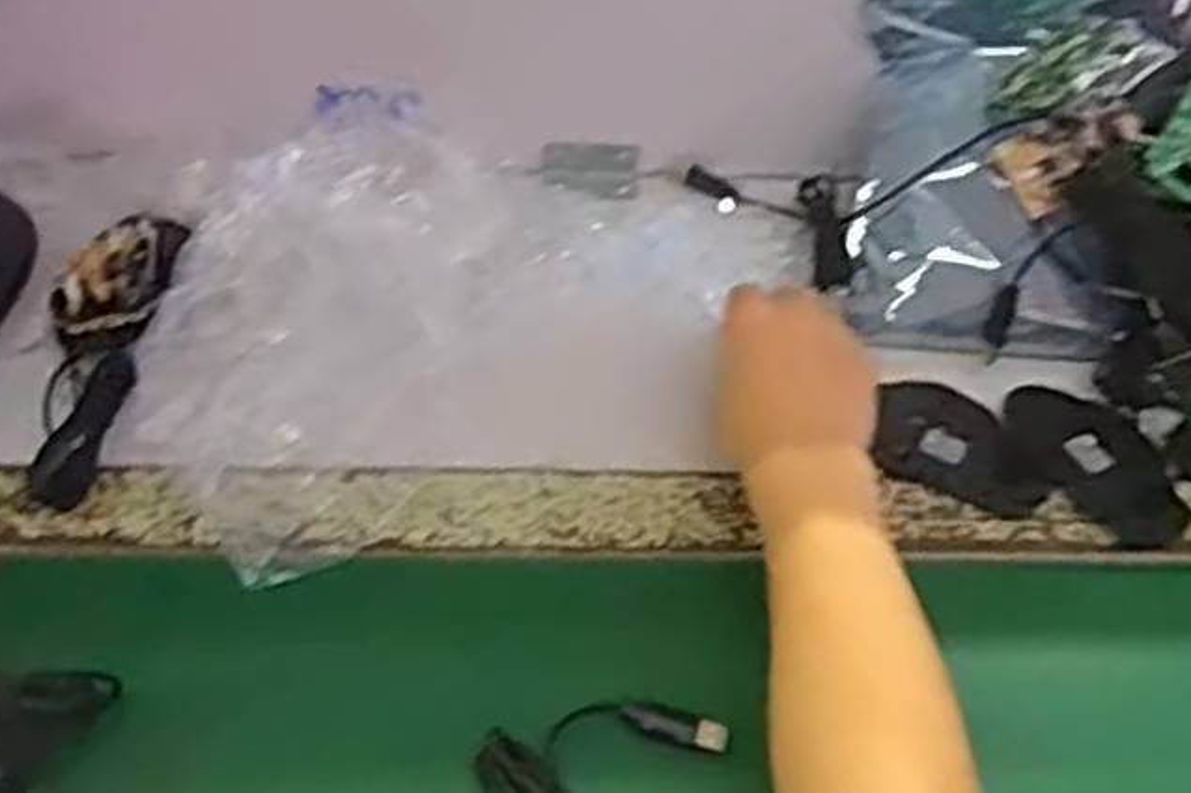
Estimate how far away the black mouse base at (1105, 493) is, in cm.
68.3
